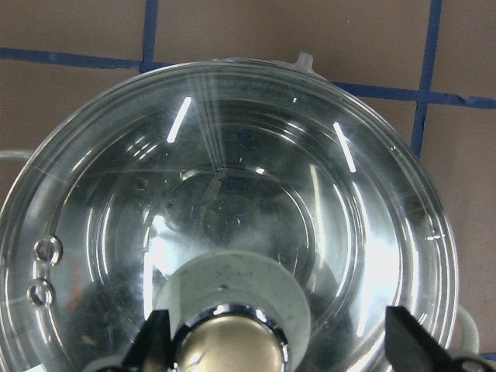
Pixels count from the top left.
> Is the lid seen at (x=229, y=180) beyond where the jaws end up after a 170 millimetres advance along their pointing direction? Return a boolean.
False
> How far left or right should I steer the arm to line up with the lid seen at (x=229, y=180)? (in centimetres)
Left: 2.6 centimetres
